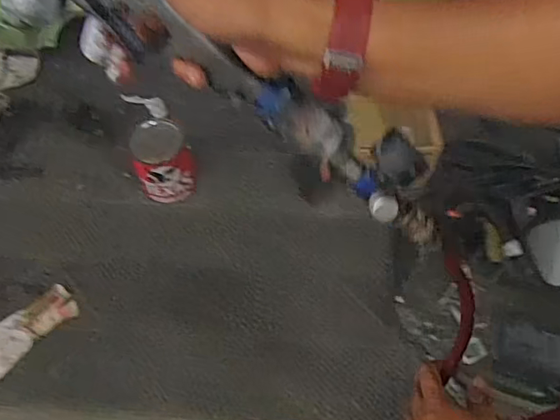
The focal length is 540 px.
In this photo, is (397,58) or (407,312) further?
(407,312)

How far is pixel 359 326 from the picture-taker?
1.419 metres

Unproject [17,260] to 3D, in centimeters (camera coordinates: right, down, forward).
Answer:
(-74.8, 14.3, 153.8)

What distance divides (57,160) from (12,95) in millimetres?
305

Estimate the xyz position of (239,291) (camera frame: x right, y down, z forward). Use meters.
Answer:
(-0.112, 0.225, 1.497)

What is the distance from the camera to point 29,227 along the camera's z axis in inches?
63.18

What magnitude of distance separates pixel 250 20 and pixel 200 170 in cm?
128.0

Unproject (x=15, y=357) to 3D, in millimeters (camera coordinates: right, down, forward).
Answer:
(-678, 379, 1385)

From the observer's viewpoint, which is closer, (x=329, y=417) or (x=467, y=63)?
(x=467, y=63)

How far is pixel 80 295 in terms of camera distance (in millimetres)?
1459

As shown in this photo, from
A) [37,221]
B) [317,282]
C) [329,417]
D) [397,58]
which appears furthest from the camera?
[37,221]

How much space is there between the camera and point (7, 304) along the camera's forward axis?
1479 mm

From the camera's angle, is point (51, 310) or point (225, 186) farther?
point (225, 186)

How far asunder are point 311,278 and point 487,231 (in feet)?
1.589

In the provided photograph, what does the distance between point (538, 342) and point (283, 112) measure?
1238 mm

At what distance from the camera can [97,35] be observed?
0.351 metres

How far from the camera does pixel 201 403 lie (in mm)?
1362

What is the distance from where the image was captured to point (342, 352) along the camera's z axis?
140.0 centimetres

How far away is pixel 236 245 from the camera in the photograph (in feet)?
5.127

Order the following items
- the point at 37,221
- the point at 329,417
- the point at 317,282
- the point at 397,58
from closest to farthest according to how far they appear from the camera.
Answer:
1. the point at 397,58
2. the point at 329,417
3. the point at 317,282
4. the point at 37,221

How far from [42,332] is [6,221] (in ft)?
1.337

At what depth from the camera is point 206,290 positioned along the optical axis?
150.1 cm

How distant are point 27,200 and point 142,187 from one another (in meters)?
0.370
